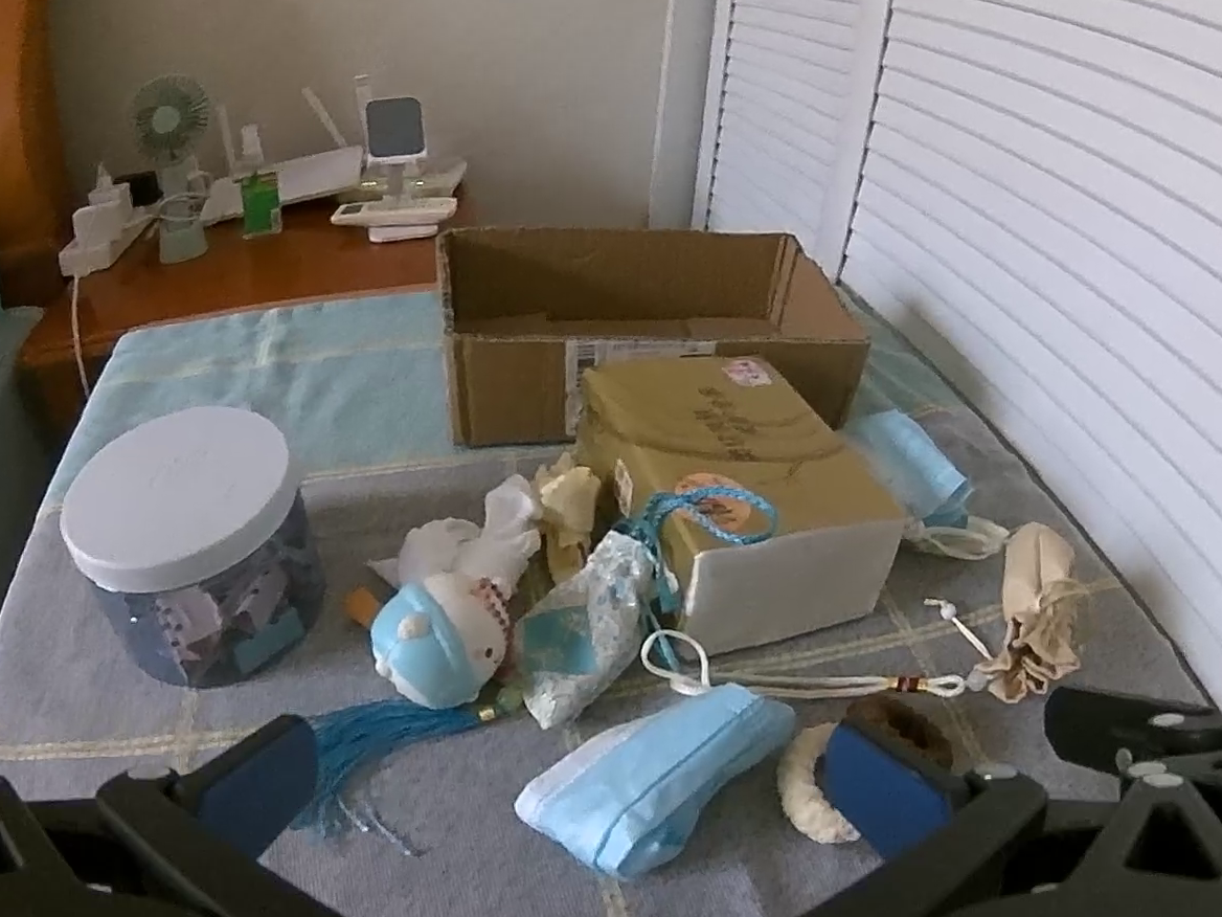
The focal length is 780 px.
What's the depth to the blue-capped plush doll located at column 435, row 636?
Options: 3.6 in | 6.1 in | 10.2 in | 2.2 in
10.2 in
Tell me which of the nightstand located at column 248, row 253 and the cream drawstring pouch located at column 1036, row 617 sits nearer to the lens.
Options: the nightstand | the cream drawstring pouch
the cream drawstring pouch
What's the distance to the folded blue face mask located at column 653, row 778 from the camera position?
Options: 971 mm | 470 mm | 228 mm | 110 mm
228 mm
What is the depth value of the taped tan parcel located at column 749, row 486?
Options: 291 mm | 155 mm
291 mm
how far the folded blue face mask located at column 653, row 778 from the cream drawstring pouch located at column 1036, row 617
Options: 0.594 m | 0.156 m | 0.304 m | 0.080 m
0.156 m
